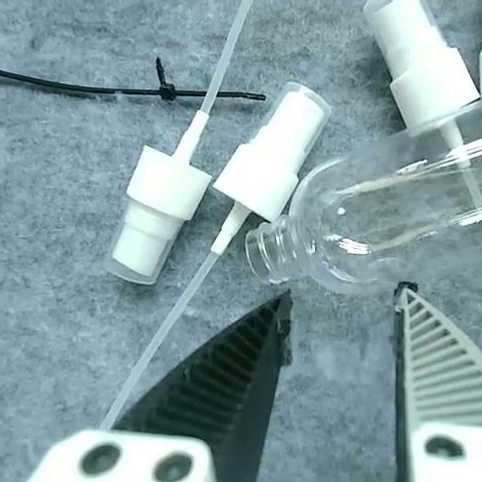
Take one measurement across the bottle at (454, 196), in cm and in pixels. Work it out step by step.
Real size ~ 4.8 cm
Endpoints: (426, 124), (480, 262)
Size in pixels = sqrt((480 - 426)**2 + (262 - 124)**2) = 148 px
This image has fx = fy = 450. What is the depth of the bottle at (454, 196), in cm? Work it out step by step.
Distance from the camera = focal length * real size / size in pixels = 450 * 4.8 / 148 = 14.6 cm
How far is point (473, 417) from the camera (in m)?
0.083
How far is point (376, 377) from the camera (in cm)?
15.0
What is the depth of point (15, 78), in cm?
16.7
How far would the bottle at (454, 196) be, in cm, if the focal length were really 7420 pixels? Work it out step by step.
Distance from the camera = focal length * real size / size in pixels = 7420 * 4.8 / 148 = 240.6 cm
